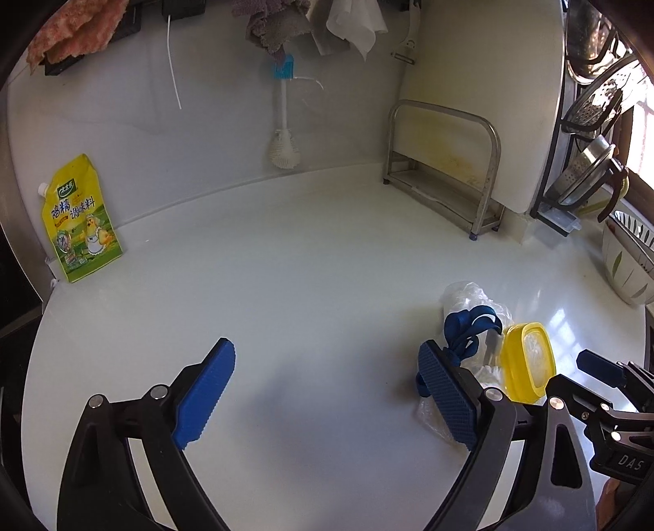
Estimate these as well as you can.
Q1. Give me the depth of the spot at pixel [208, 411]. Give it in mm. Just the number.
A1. 76

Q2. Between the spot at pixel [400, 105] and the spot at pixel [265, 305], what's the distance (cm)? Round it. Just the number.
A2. 37

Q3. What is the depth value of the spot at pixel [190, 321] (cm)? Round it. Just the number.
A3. 21

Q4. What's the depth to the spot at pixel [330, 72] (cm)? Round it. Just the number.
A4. 29

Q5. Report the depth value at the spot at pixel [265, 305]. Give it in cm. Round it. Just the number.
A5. 23

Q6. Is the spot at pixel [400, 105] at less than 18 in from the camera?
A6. Yes.

